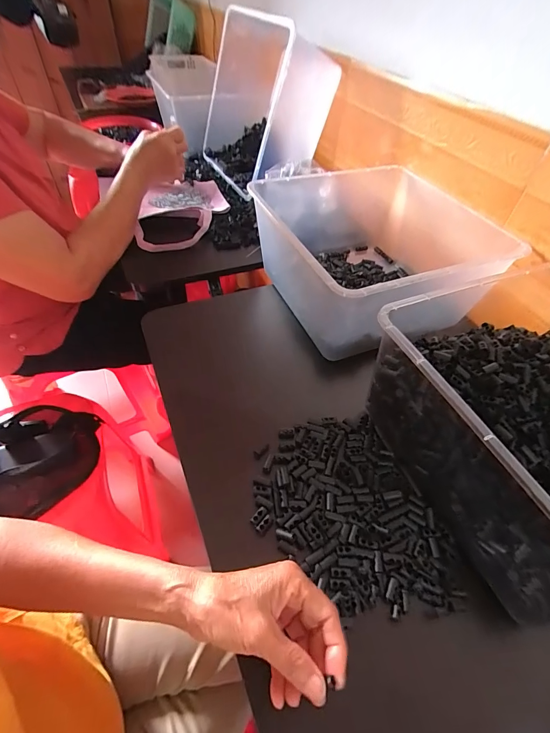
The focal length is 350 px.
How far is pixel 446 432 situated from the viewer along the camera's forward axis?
0.352m

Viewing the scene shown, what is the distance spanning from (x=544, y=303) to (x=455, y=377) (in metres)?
0.233

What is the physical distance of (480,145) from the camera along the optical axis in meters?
0.494

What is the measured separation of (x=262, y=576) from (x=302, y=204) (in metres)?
0.618

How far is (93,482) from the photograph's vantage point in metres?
0.692

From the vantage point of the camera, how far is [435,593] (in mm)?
311

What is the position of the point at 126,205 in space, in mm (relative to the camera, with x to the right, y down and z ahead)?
(-291, -317, 684)

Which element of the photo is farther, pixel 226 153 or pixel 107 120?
pixel 107 120

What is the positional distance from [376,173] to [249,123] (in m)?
0.613

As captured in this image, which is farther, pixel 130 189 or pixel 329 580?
pixel 130 189

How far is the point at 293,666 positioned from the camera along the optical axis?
0.235m

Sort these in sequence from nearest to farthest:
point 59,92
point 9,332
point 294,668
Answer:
1. point 294,668
2. point 9,332
3. point 59,92

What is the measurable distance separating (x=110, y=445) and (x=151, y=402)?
0.597 ft

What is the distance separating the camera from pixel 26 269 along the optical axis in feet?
1.771

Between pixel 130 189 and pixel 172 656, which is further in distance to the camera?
pixel 130 189

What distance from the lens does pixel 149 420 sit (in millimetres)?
1173

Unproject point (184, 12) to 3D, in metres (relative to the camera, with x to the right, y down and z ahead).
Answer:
(-0.392, -1.531, 1.501)

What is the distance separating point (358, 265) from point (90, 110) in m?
1.238

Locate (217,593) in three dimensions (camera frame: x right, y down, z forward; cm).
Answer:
(-4.2, 16.5, 25.2)

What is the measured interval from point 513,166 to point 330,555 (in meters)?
0.533

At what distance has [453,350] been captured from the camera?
0.379 metres

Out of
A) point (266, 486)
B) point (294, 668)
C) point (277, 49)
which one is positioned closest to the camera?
point (294, 668)

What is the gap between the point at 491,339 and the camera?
397 millimetres
